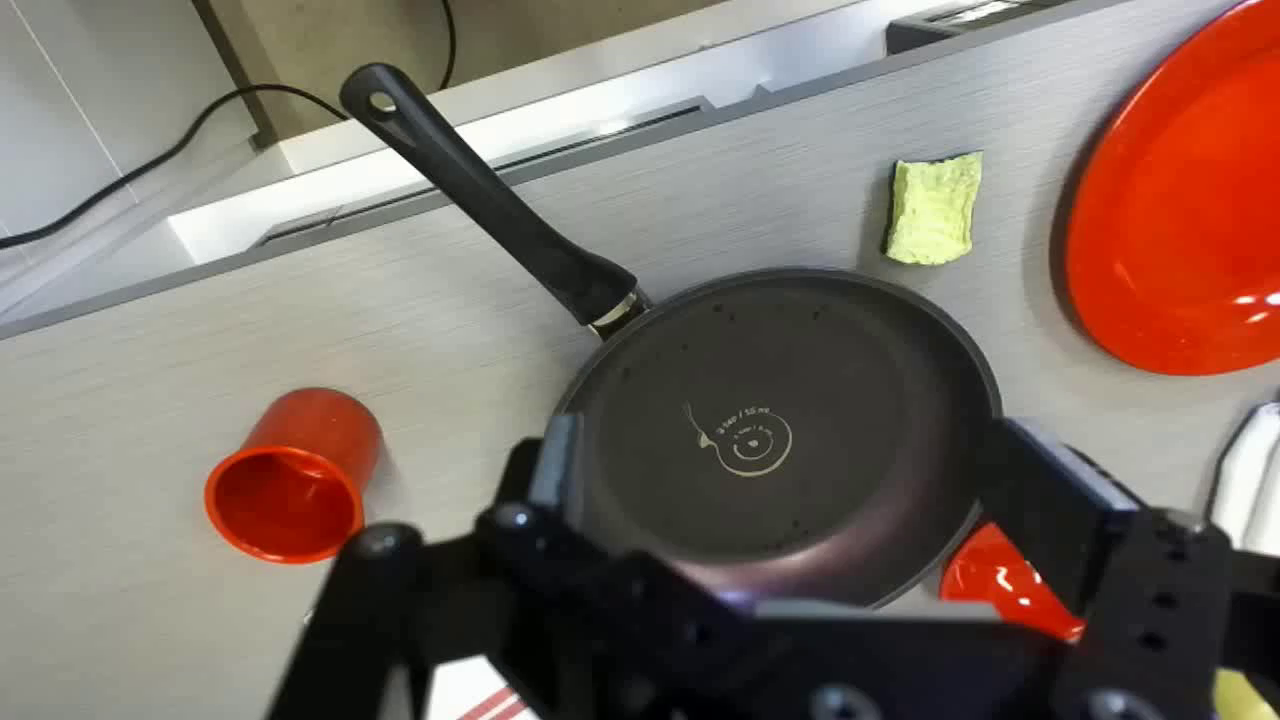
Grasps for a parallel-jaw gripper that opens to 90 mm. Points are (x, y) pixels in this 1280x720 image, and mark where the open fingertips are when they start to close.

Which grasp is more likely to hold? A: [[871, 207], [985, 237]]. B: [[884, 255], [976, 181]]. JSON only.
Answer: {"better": "A", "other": "finger_hits_object"}

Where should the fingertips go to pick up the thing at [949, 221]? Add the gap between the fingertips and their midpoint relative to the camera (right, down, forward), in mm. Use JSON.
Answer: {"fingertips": [[871, 218], [988, 206]], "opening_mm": 73, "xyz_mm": [182, -93, 459]}

